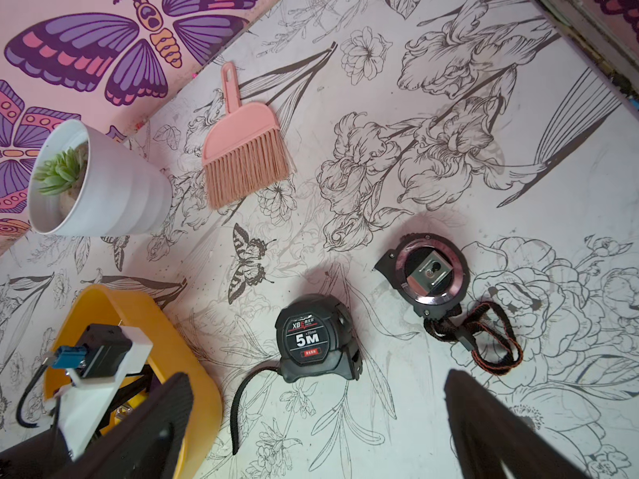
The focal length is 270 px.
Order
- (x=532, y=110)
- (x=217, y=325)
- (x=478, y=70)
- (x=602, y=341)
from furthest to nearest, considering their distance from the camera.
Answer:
(x=217, y=325), (x=478, y=70), (x=532, y=110), (x=602, y=341)

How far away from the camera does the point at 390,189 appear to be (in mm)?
263

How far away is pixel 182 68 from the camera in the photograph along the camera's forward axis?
0.428 m

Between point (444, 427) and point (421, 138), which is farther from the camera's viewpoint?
point (421, 138)

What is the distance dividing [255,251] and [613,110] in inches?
13.17

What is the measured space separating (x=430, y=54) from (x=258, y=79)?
8.38 inches

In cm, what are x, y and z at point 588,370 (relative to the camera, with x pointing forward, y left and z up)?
(19.0, -18.7, -8.5)

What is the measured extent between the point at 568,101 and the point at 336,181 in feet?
0.658

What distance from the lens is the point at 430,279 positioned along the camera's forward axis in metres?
0.207

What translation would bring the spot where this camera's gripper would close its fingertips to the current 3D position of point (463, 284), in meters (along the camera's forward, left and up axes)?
(0.106, -0.107, 0.018)

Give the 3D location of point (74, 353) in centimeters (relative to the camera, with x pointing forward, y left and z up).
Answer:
(22.0, 20.0, -8.7)

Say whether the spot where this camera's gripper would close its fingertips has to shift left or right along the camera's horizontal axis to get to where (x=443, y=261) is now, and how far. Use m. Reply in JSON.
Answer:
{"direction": "right", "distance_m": 0.093}

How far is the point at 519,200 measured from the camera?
0.718ft

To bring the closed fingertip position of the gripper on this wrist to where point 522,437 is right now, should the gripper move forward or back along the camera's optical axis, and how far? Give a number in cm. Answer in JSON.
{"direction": "back", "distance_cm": 3.0}

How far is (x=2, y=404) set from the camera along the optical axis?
1.647 ft

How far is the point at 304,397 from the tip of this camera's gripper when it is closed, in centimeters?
19.9

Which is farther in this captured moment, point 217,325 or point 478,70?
point 217,325

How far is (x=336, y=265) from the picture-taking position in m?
0.275

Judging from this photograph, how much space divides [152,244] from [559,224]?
46.8 cm

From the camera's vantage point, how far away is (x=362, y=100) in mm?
288

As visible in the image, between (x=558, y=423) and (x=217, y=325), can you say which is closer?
(x=558, y=423)

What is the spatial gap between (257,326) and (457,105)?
0.290 metres

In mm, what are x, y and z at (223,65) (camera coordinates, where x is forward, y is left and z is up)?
(375, 136, 229)

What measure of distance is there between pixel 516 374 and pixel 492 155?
16.4 cm

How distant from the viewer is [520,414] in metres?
0.201

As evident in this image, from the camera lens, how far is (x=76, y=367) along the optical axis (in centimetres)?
22.3

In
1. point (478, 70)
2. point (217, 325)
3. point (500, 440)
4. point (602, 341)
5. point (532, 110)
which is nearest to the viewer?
point (500, 440)
